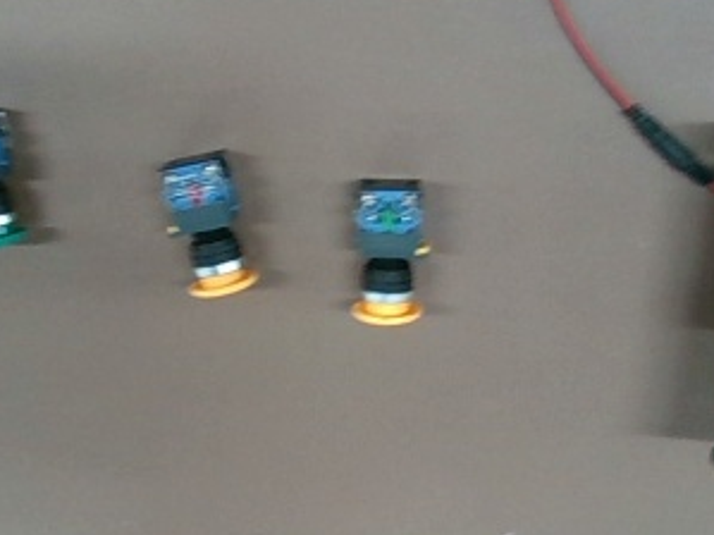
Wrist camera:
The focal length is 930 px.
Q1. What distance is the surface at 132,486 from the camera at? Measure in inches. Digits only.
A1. 23.7

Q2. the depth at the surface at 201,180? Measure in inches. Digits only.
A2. 19.8

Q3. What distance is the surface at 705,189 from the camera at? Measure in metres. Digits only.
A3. 0.516

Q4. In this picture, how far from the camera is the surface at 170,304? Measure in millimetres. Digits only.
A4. 557

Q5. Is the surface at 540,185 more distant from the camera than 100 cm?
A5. no

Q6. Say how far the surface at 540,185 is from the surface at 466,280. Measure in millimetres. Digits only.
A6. 69

